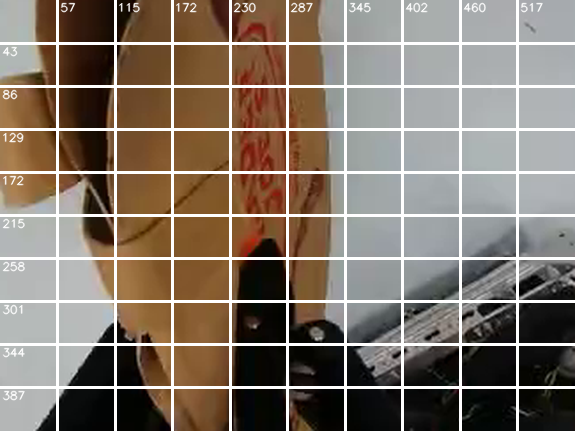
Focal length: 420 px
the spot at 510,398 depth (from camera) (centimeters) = 59.2
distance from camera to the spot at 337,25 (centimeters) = 49.2
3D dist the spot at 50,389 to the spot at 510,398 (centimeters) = 67.8
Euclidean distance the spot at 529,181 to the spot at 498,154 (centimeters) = 6.3
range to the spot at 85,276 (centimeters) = 60.7
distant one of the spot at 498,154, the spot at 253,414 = spot at 498,154
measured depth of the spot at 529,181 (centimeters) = 61.8
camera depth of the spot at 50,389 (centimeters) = 70.3
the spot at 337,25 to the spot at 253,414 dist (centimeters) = 47.7
